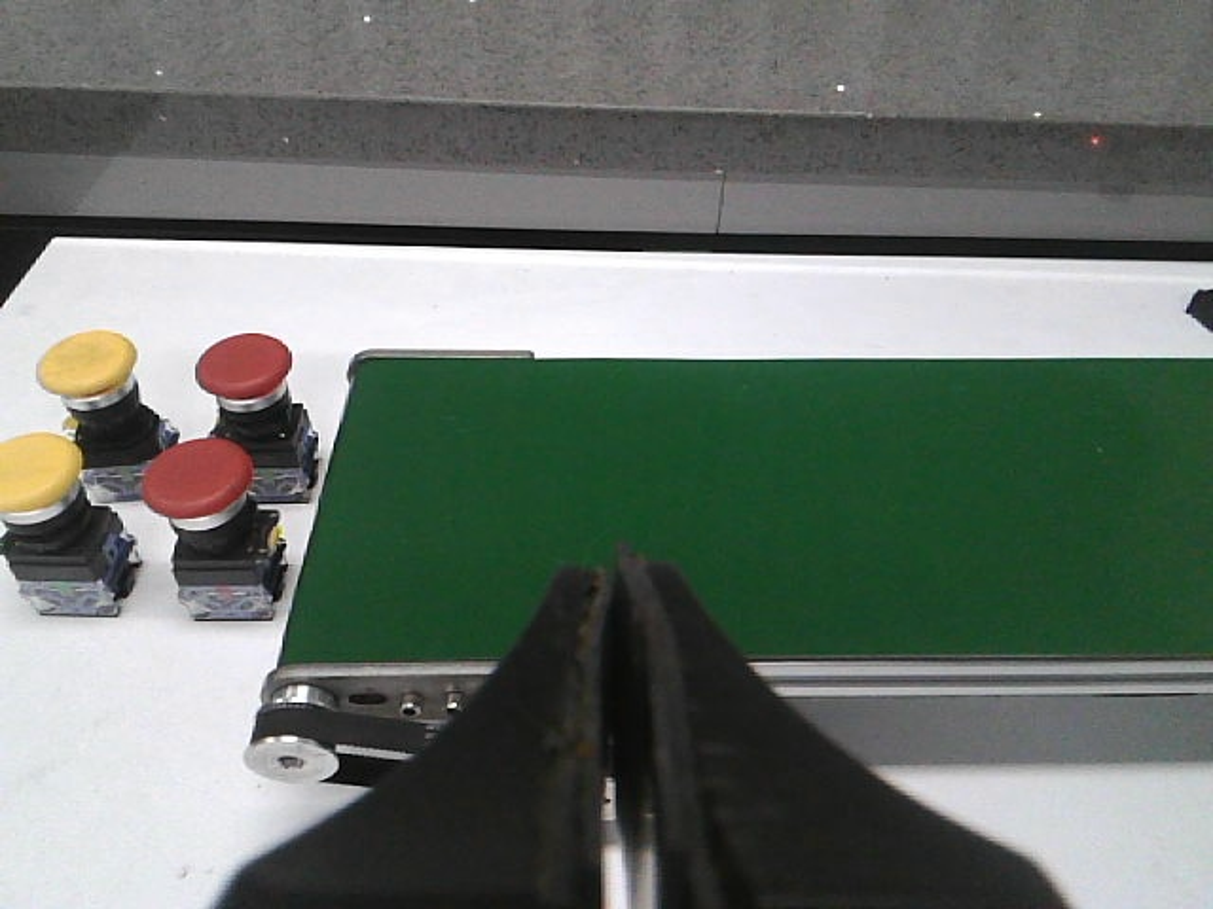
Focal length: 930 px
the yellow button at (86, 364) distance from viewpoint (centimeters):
38.3
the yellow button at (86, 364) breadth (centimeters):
3.7
